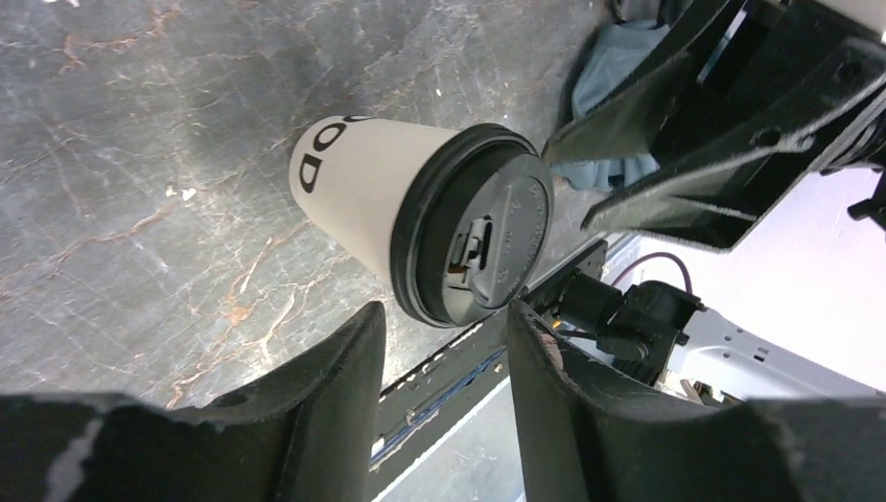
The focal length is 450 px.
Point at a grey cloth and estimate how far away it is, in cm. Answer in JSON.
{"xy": [629, 41], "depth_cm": 40.4}
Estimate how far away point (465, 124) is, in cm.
32.5
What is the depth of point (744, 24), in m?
0.23
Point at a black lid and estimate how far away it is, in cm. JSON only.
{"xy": [471, 224], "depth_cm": 16.4}
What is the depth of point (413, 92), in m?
0.28
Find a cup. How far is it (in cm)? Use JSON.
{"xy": [428, 198], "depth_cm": 16.0}
